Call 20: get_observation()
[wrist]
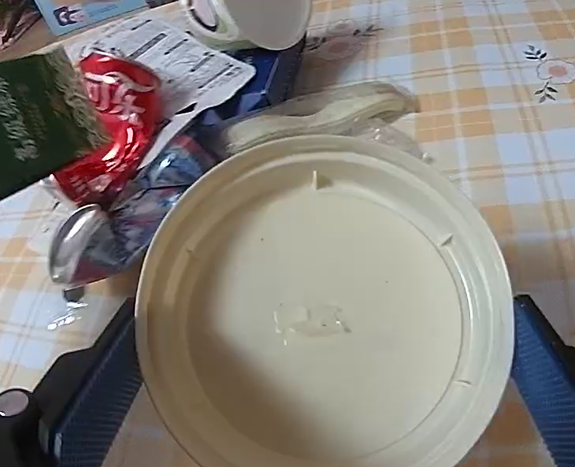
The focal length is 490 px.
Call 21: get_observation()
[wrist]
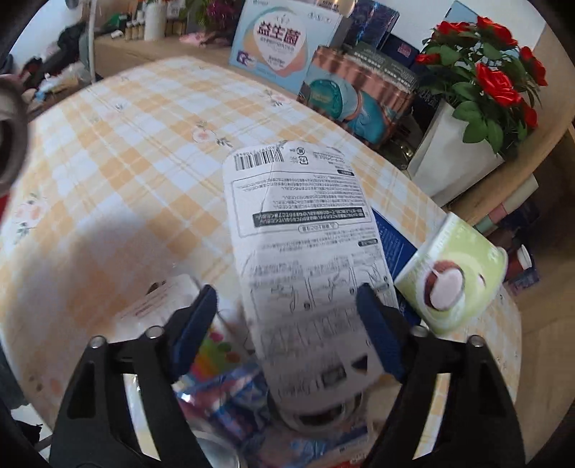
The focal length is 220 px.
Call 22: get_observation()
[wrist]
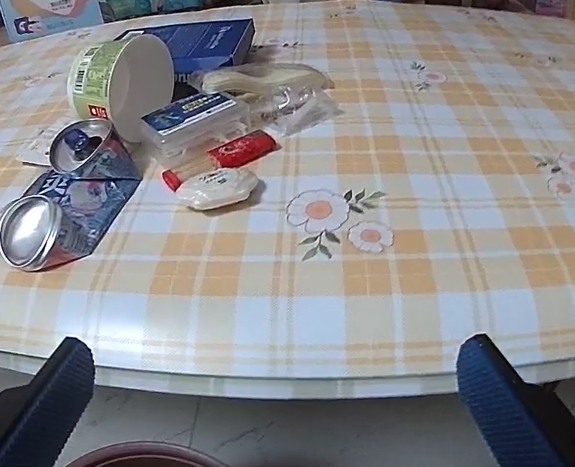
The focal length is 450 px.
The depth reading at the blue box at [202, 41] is 41.2 cm.
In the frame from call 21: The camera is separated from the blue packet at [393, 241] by 18.8 cm.
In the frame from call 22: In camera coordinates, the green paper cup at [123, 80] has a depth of 30.6 cm.
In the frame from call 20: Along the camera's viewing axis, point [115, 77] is 26.7 cm out.
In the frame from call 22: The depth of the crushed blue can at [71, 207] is 28.2 cm.
